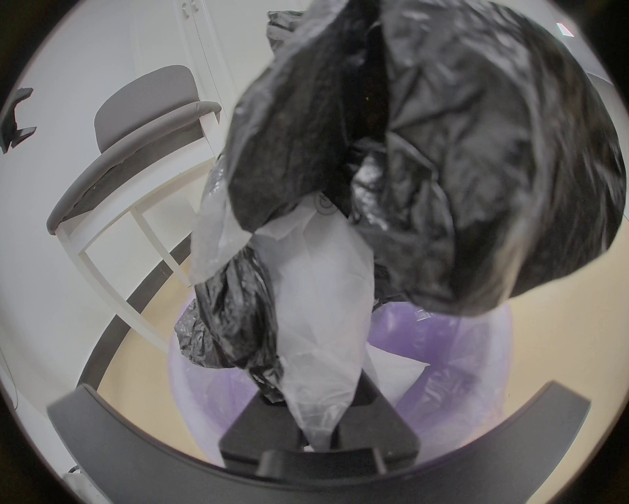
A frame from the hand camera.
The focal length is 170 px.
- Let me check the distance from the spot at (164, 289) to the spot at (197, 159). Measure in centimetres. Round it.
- About 77 centimetres.
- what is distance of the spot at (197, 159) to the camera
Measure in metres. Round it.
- 0.21 metres from the camera.
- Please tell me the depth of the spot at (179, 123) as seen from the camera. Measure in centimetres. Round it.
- Roughly 16 centimetres.
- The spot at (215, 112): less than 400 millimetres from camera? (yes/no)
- Yes
